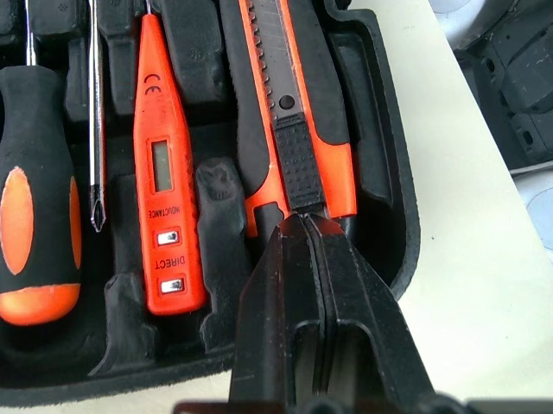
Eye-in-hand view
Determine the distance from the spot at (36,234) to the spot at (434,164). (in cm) Approx. 14.1 centimetres
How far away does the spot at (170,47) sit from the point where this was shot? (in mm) Approx. 117 millimetres
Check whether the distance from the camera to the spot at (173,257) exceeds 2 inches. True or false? True
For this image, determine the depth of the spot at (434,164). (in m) Approx. 0.137 metres
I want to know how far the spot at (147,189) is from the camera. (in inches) Approx. 4.1 inches
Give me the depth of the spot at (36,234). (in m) Approx. 0.097 metres
